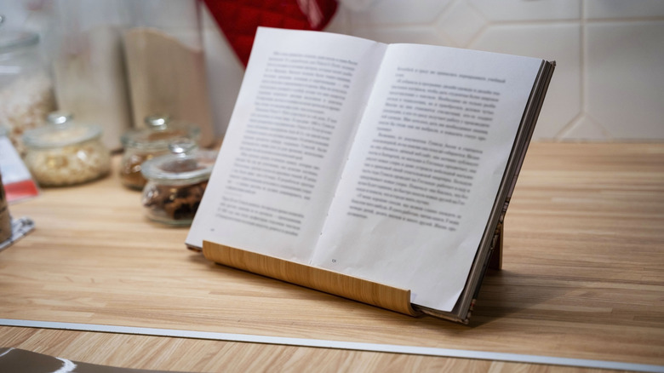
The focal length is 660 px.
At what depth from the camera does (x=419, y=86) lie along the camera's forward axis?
0.73 meters

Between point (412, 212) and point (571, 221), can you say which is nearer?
point (412, 212)

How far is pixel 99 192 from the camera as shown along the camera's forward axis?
123 cm

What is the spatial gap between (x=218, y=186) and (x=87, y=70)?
1.95 ft

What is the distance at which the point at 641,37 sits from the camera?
3.83 ft

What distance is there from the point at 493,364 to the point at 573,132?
30.1 inches

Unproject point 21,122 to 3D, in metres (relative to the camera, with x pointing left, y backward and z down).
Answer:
(0.61, -1.29, -0.13)

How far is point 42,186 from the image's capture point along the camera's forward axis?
1.27 meters

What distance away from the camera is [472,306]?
67 cm

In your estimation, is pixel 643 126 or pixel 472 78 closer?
pixel 472 78

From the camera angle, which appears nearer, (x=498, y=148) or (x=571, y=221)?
(x=498, y=148)

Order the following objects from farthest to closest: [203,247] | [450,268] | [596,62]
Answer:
1. [596,62]
2. [203,247]
3. [450,268]

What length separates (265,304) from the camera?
30.0 inches

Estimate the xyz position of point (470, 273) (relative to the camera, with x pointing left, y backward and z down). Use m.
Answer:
(-0.14, -0.68, 0.09)

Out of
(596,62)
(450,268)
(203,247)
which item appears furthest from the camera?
(596,62)

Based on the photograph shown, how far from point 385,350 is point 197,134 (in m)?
0.69

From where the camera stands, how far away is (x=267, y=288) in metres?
0.80

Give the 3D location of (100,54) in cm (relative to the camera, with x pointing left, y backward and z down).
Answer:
(45, -130, -26)

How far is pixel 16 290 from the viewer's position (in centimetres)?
84

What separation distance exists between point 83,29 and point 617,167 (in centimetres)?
101

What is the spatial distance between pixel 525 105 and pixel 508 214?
13.3 inches

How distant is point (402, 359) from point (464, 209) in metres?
0.17

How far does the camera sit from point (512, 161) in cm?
68
